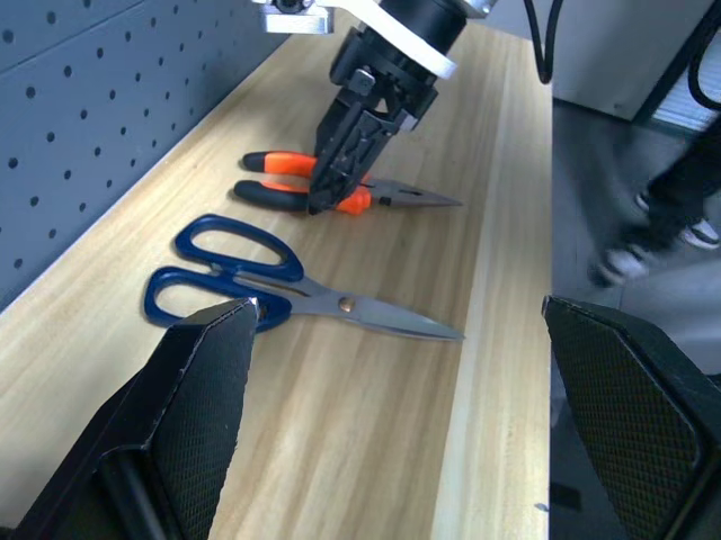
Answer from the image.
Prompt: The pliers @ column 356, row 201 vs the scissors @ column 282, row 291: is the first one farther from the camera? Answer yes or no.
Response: Yes.

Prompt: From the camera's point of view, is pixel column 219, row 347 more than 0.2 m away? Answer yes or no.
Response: No.

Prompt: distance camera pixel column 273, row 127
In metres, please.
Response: 0.346 m.

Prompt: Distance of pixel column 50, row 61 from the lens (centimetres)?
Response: 21.6 cm.

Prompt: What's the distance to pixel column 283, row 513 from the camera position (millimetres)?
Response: 182 mm.

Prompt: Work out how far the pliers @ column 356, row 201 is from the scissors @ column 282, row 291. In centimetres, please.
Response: 8.5 cm.

